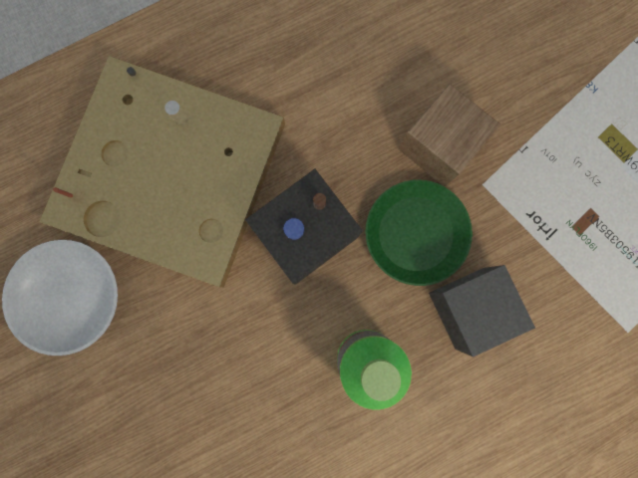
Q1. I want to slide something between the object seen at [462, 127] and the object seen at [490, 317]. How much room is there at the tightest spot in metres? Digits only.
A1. 0.093

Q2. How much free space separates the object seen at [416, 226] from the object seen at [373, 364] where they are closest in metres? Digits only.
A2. 0.054

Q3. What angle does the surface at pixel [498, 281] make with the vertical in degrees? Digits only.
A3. 90

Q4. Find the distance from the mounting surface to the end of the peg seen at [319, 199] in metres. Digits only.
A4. 0.021

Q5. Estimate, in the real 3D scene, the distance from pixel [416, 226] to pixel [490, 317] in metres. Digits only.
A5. 0.121

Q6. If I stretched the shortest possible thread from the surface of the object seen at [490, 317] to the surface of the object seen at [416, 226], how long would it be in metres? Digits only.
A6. 0.006

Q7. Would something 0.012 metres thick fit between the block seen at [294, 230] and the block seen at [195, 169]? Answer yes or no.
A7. No

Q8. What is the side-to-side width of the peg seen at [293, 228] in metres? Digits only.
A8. 0.018

